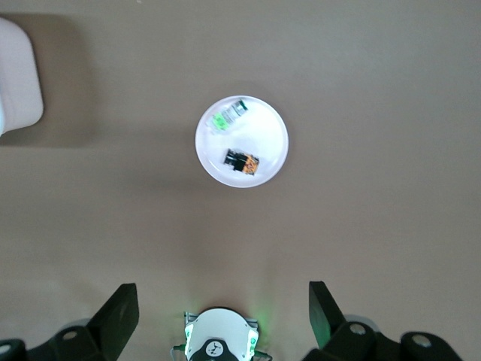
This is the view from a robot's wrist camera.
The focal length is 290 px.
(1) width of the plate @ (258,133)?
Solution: Best guess: 186 millimeters.
